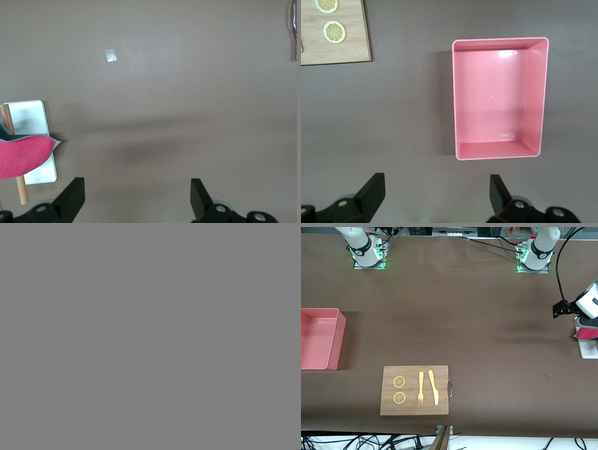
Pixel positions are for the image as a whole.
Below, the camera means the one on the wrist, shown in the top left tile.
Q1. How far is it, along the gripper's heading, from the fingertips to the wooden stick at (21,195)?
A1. 24.5cm

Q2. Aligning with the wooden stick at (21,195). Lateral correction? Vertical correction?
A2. left 29.4cm, then down 15.5cm

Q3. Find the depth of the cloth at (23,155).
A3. 41.4cm

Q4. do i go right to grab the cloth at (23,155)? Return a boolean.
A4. false

